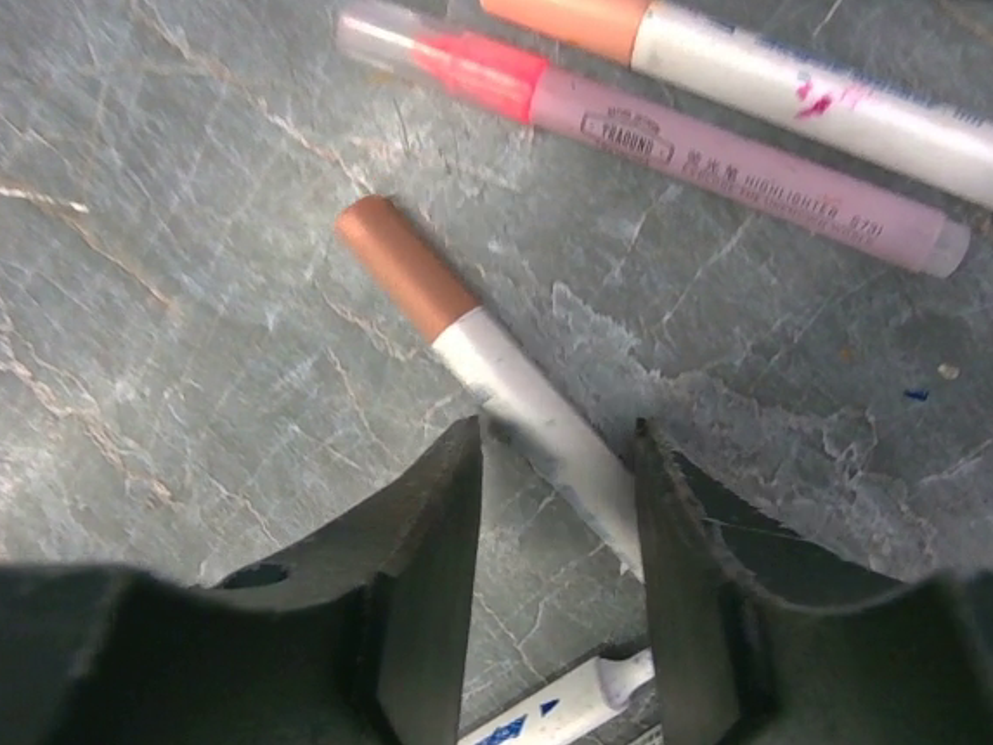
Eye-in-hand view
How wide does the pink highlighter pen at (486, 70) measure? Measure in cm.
1 cm

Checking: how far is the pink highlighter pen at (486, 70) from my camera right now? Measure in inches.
5 in

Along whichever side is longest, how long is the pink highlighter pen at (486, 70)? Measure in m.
0.12 m

